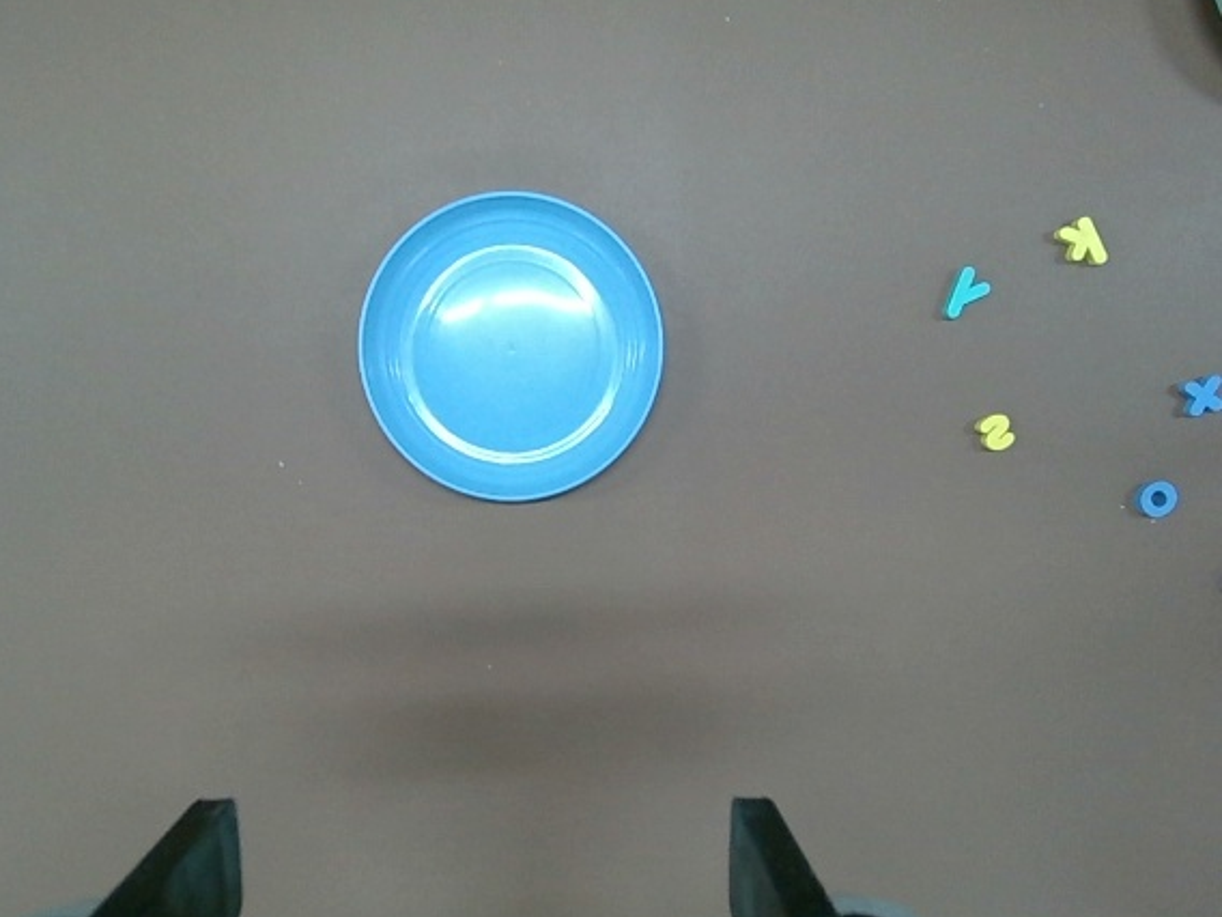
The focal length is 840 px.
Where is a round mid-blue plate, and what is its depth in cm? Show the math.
Location: (513, 321)
Endpoints: (510, 192), (510, 500)
Size in the image = 500 − 192 = 308 px
True size ≈ 19.9 cm
Depth = focal length × true size / size in the image = 840 × 19.9 / 308 = 54.3 cm
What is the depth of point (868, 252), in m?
0.555
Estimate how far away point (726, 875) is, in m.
0.605
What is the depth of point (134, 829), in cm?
60.2
